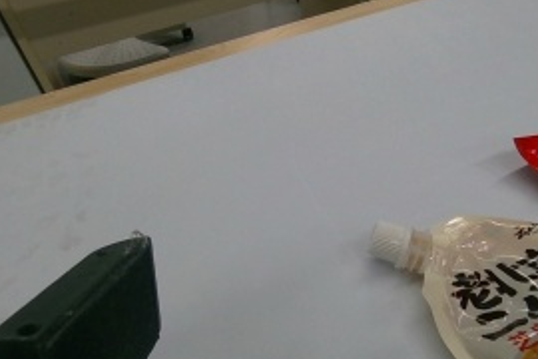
Q: From the camera's view, which side of the white cap near (391, 234) should you push, right or left, to slide it away from the packet near (481, 258)?
A: right
Q: Told to pick the object farther right in the photo, which should the robot choose: the white cap near (391, 234) or the packet near (481, 258)?
A: the packet
